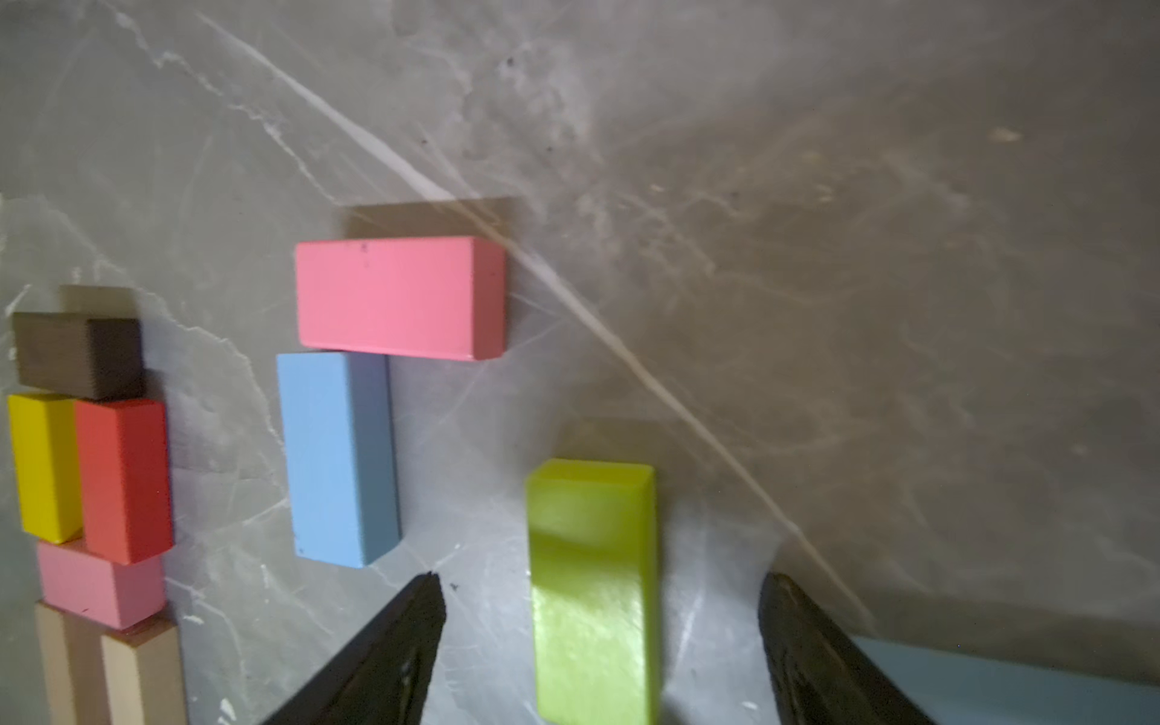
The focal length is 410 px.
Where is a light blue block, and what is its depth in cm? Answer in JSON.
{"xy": [336, 388], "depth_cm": 11.9}
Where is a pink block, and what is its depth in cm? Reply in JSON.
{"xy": [388, 295], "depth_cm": 10.8}
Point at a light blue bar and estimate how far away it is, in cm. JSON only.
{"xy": [968, 690], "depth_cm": 8.8}
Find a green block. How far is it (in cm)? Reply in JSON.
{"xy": [589, 502], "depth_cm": 9.5}
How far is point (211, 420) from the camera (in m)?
0.160
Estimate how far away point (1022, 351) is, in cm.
8.1
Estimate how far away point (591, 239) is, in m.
0.105
